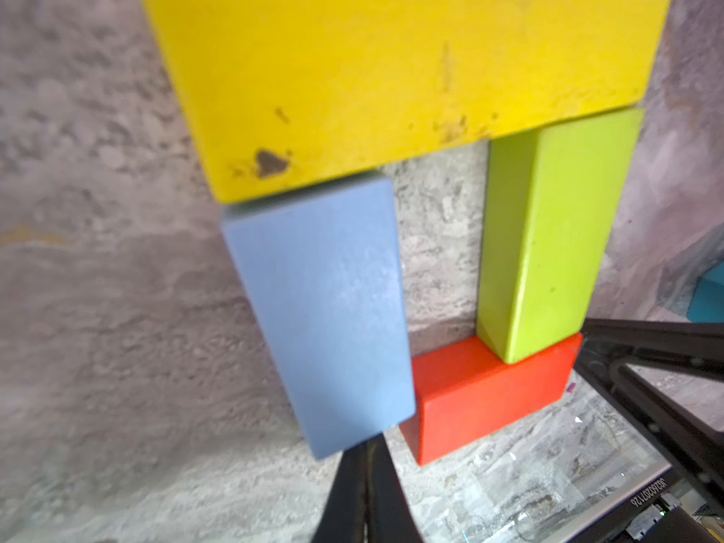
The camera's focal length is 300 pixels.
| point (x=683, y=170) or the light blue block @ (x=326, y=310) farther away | point (x=683, y=170) |
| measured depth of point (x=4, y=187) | 4.6cm |
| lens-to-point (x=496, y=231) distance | 7.7cm |
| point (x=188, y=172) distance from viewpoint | 5.3cm |
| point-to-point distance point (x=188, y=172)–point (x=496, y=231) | 6.9cm |
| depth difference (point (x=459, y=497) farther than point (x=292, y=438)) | 6.0cm |
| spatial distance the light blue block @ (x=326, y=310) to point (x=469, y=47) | 4.7cm |
